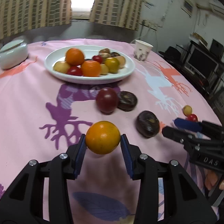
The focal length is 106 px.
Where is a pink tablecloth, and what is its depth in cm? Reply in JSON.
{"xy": [17, 112], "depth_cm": 14.9}
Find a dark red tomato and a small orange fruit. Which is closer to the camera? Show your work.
Dark red tomato: pixel (107, 100), depth ≈ 16.2 cm
Small orange fruit: pixel (103, 137), depth ≈ 10.0 cm
Comparison: 10.0 < 16.2
Answer: small orange fruit
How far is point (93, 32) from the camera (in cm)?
82.3
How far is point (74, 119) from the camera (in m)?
0.16
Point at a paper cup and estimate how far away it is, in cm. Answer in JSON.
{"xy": [141, 50], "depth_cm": 33.0}
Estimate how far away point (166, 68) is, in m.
0.37
